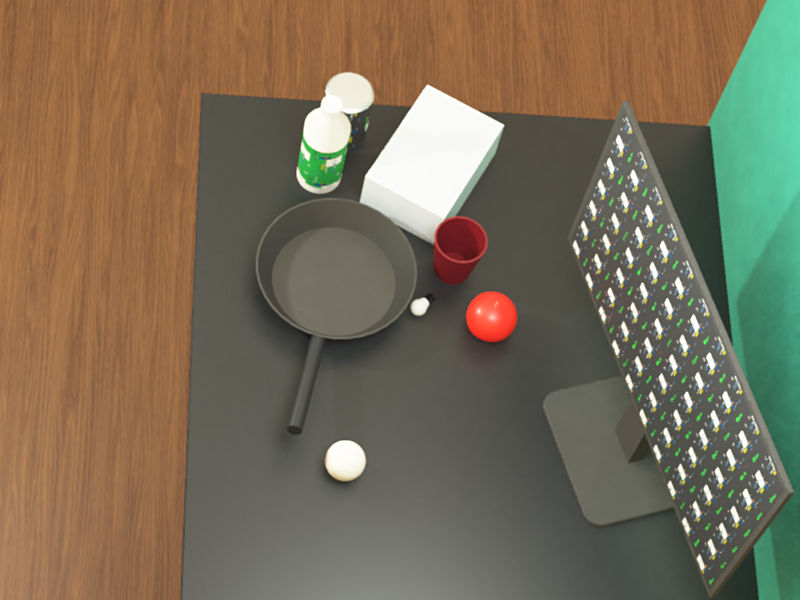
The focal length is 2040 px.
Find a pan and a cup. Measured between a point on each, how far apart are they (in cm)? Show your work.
Pan: pixel (333, 277), depth ≈ 306.2 cm
Cup: pixel (458, 248), depth ≈ 309.9 cm
Offset in the image plane ≈ 19.4 cm
Depth offset = 309.9 - 306.2 = 3.7 cm
Distance = √(offset in the image plane² + depth offset²) = √(19.4² + 3.7²) = 19.7 cm
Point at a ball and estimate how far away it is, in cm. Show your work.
Position in the image: (345, 460)
Edge pixels: (331, 474), (359, 447)
Size in the image = √((359 - 331)² + (474 - 447)²) = 39 px
True size ≈ 5.5 cm
Depth = focal length × true size / size in the image = 2040 × 5.5 / 39 = 287.7 cm
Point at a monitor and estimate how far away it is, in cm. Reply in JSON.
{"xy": [662, 378], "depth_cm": 274.8}
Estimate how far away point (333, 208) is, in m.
3.087
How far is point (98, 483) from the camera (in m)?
3.636
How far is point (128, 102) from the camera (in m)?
4.031
